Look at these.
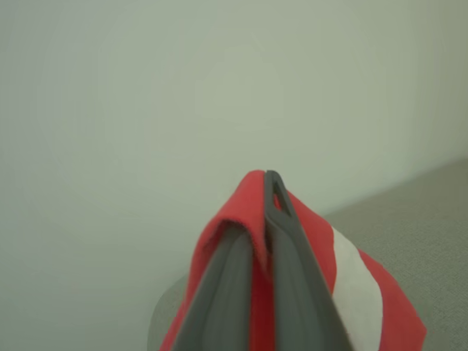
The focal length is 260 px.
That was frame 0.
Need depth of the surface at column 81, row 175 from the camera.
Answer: Close to 417 mm.
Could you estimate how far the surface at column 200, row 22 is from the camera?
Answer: Roughly 375 mm.
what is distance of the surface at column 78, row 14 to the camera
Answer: About 336 mm from the camera.
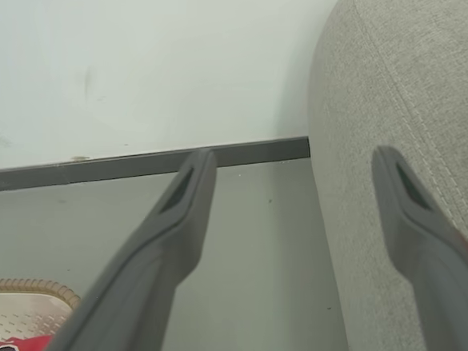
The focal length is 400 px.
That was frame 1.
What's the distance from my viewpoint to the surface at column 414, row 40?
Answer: The surface at column 414, row 40 sits about 235 mm away.
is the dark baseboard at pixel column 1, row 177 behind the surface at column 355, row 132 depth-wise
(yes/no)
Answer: yes
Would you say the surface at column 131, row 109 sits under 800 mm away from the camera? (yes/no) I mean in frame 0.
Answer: yes
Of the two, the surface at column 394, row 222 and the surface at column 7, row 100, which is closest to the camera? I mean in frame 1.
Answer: the surface at column 394, row 222
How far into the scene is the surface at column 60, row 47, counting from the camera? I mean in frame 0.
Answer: It's about 347 mm away.
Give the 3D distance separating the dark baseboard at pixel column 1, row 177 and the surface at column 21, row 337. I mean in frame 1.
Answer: About 308 mm.
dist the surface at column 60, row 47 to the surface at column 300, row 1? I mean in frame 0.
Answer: Estimated: 359 mm.
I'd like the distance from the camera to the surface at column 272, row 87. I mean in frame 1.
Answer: It's roughly 525 mm from the lens.
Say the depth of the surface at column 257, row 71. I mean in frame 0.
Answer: The surface at column 257, row 71 sits about 431 mm away.
